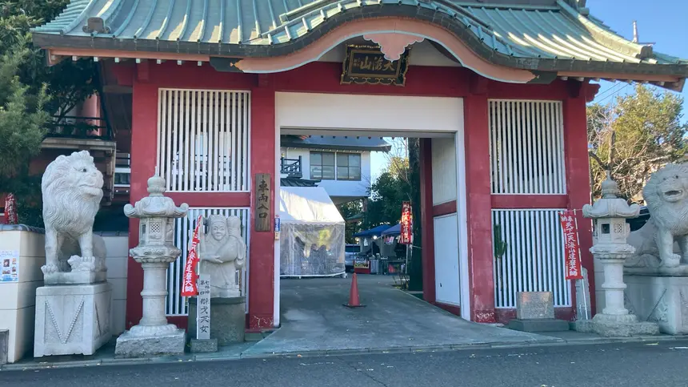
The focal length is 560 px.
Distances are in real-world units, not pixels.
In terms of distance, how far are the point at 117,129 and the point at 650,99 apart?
2053 cm

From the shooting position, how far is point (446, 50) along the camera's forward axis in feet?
35.7

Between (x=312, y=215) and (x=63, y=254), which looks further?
(x=312, y=215)

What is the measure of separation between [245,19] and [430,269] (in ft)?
24.1

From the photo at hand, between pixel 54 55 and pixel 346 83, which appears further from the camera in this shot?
pixel 346 83

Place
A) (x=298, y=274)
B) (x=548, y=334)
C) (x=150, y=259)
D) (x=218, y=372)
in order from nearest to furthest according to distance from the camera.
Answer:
(x=218, y=372) < (x=150, y=259) < (x=548, y=334) < (x=298, y=274)

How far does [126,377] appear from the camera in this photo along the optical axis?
7.11 metres

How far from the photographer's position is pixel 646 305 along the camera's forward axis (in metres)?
10.5

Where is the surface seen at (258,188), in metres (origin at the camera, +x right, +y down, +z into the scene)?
(-1.67, -0.09, 10.82)

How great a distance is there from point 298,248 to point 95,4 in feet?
46.1

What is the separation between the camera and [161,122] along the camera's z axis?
10898 mm

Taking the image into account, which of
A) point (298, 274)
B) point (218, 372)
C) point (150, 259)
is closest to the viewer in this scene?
point (218, 372)

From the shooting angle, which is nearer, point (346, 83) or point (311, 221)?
point (346, 83)

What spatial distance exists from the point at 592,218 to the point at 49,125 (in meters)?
12.2

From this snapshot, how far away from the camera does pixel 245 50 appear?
385 inches

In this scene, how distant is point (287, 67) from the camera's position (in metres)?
10.2

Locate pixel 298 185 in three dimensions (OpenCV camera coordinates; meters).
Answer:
(-2.33, -0.41, 28.25)

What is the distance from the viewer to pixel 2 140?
958cm

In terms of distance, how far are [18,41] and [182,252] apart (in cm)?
551

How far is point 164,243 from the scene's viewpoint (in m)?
8.83

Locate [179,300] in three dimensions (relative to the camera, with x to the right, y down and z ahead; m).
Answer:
(-3.12, 2.02, 10.59)

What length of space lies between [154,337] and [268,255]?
2.90 meters

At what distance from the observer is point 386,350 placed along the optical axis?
9055 mm
